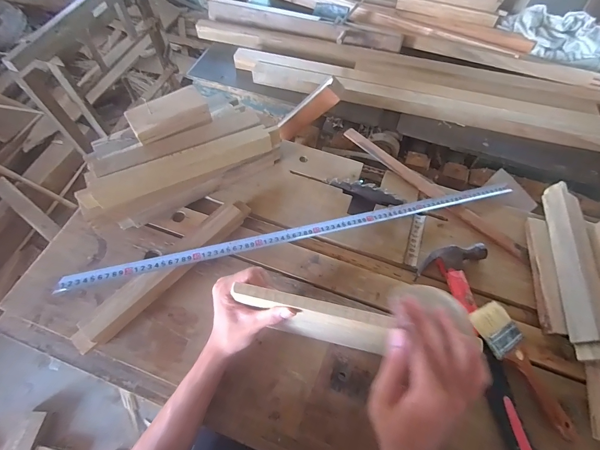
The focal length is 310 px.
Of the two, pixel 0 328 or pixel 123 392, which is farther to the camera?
pixel 123 392

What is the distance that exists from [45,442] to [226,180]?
4.042 feet

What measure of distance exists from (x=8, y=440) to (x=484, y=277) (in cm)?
153.3

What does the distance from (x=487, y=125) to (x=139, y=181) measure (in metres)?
0.796

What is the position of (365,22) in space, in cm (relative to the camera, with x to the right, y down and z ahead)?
(19.5, -60.7, 93.9)

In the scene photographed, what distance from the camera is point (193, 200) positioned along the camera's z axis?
57.6cm

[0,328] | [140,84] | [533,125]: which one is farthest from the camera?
[140,84]

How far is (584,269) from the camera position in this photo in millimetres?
503

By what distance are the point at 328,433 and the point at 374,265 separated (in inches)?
10.34

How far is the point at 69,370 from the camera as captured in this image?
121.9 cm

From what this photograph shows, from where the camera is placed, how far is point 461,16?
0.906m

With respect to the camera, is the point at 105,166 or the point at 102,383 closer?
the point at 105,166

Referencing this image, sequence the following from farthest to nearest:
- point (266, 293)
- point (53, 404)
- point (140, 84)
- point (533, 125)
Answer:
point (140, 84), point (53, 404), point (533, 125), point (266, 293)

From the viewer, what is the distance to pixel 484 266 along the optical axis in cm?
53.7

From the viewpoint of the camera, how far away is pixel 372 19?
0.937m

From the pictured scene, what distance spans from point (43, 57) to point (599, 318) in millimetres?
1552

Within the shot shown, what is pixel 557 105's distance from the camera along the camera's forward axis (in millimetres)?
786

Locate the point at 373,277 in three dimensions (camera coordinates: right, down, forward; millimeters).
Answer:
(121, 87, 515)

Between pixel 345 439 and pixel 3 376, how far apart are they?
143.1 cm

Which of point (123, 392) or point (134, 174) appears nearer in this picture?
point (134, 174)

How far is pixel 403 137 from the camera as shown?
2.646 feet

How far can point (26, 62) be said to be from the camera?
0.984 m

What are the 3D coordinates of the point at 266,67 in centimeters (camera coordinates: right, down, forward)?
(-8.8, -41.3, 82.1)
